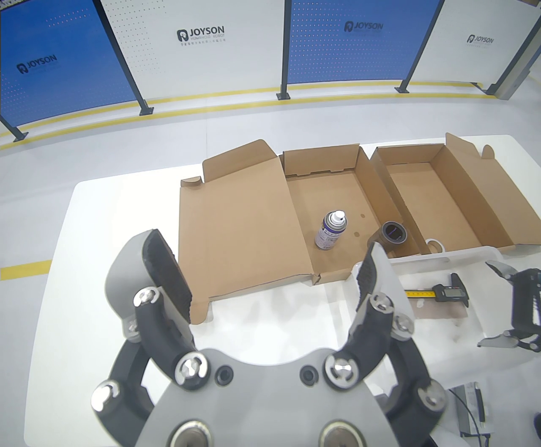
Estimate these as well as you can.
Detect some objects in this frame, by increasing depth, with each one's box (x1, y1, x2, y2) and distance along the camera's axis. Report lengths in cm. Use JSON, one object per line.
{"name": "spray can", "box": [315, 210, 347, 250], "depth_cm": 36.7}
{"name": "open cardboard box", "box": [179, 140, 402, 324], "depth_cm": 44.1}
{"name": "open cardboard box", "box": [371, 133, 541, 254], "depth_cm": 52.6}

